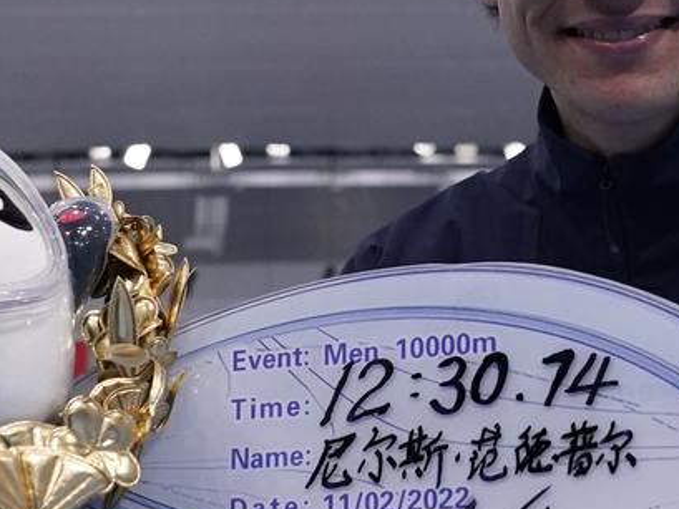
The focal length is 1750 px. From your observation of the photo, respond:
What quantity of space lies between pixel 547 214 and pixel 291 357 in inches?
9.3

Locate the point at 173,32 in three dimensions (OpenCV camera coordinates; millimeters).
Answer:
(-1265, -1706, 13559)

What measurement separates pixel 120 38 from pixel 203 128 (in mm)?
1862

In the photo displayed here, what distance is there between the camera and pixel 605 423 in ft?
3.17

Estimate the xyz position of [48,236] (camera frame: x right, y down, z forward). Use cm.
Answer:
(-16, -1, 99)

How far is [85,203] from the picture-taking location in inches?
40.2

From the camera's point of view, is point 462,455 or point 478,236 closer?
point 462,455

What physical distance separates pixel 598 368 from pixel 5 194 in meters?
0.35

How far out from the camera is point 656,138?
1093 millimetres

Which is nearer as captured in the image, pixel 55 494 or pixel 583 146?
pixel 55 494

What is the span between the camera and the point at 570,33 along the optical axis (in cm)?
105

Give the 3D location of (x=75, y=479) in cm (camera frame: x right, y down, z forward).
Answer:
(-14, 12, 94)

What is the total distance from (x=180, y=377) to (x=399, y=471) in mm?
138

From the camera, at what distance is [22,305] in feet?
3.12

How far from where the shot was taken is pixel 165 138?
51.1 ft

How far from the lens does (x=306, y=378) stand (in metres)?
1.03

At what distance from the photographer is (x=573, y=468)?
962mm

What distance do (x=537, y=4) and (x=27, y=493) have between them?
1.35 feet

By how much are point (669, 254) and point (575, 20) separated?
0.16 meters

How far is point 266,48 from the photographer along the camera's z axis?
13.9 metres
